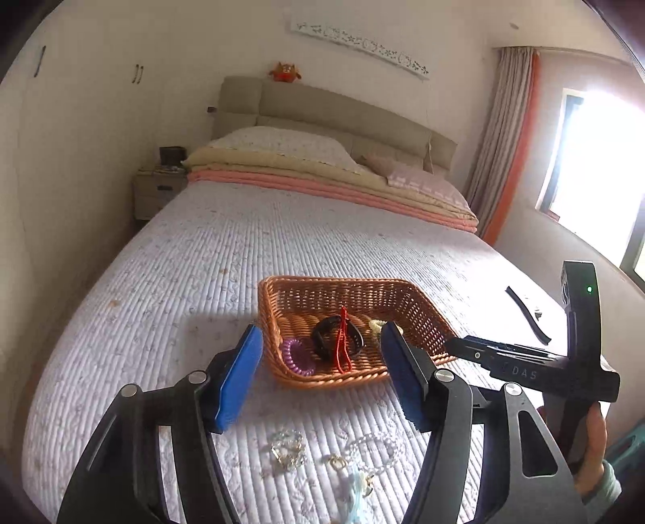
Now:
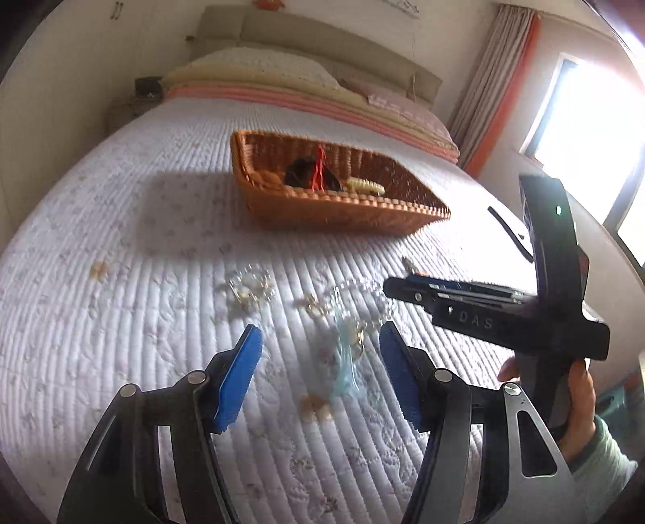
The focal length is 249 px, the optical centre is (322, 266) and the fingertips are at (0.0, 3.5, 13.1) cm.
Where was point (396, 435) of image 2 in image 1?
out of view
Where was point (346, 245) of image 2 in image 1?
[365, 395]
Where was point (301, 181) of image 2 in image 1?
[325, 342]
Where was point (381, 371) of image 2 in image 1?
[384, 502]
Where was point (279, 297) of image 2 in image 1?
[310, 455]
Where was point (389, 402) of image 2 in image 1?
[388, 520]
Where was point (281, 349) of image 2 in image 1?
[312, 495]
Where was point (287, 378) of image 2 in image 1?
[316, 512]
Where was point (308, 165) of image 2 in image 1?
[332, 324]
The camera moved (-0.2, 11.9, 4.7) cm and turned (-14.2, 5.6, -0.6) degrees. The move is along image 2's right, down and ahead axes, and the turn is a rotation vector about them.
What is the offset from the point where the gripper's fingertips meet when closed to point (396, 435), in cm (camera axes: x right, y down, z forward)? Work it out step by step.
Match in image 1: out of view, so can't triangulate
Depth by eye ≈ 14.0 cm
Right of the camera ≈ 5.2 cm
Down from the camera ≈ 12.0 cm
Offset = (right, down, depth) - fingertips = (5.2, 12.0, 14.0) - (0.0, 3.5, 13.1) = (5.2, 8.5, 0.9) cm
If I closed now, would that point be between the fingertips? no
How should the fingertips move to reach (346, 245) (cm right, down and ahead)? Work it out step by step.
Match in image 1: (365, 395)
Lens distortion: too large to triangulate
Depth by eye ≈ 28.1 cm
Right of the camera = (x - centre x) × depth / focal length = (346 - 322) × 28.1 / 249 = 2.7 cm
Down from the camera = (y - centre y) × depth / focal length = (245 - 266) × 28.1 / 249 = -2.4 cm
Offset = (right, down, depth) - fingertips = (2.7, -2.4, 28.1) - (0.0, 3.5, 13.1) = (2.7, -5.9, 15.0) cm
If I closed now, would that point be between the fingertips? no
